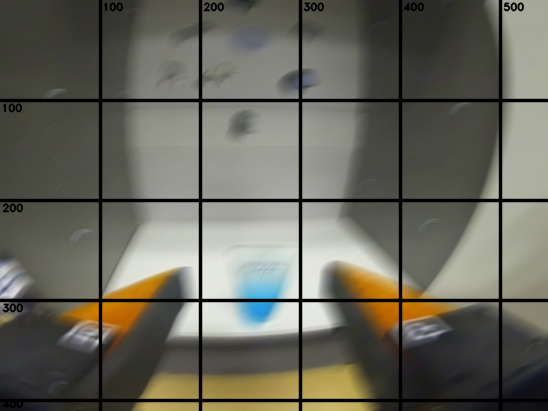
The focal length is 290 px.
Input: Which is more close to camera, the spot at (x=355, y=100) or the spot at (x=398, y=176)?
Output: spot at (x=398, y=176)
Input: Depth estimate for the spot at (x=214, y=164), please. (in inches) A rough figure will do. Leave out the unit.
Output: 17
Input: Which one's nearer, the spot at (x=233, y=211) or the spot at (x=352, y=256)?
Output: spot at (x=352, y=256)
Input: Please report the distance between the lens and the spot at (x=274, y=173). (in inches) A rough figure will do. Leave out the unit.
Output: 18
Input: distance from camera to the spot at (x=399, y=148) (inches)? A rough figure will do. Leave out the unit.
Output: 13
